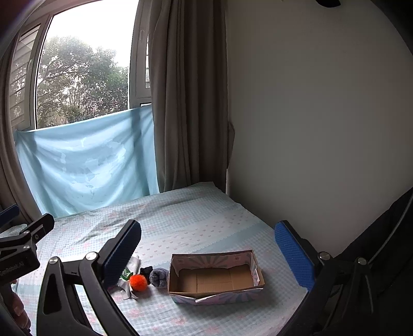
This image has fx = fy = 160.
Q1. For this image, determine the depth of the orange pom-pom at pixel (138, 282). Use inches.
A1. about 17.6in

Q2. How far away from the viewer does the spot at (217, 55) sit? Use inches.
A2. about 36.9in

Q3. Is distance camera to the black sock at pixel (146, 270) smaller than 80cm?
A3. yes

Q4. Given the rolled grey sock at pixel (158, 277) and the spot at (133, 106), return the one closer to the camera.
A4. the rolled grey sock at pixel (158, 277)

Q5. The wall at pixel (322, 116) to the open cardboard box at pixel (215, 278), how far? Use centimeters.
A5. about 81.7cm

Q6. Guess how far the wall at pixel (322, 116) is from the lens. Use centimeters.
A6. about 52.3cm

